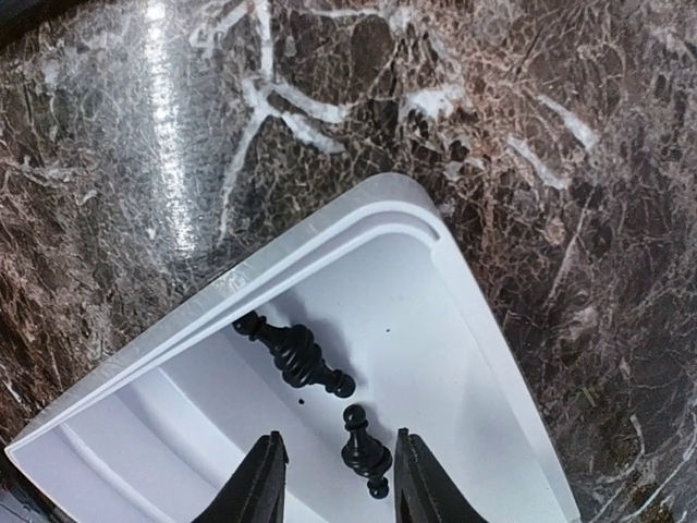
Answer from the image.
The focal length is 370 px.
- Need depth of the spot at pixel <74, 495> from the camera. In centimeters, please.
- About 16.5 centimeters.
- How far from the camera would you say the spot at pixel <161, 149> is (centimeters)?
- It's about 10.7 centimeters away.
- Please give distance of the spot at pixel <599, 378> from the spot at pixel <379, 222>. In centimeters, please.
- Roughly 12.1 centimeters.
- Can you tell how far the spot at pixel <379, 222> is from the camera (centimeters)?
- It's roughly 6.5 centimeters from the lens.
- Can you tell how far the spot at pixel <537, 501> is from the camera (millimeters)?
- It's roughly 143 millimeters from the lens.
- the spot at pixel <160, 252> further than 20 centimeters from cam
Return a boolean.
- False
